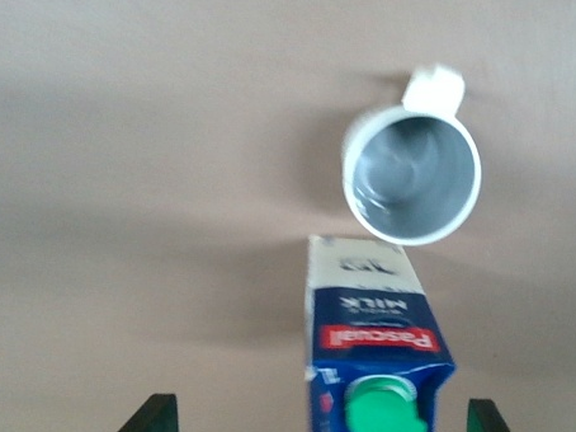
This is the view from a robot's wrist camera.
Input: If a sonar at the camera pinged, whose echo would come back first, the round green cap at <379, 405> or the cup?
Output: The round green cap
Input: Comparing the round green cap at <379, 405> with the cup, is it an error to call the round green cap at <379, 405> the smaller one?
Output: No
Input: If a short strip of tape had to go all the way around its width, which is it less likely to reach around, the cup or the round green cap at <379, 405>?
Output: The cup
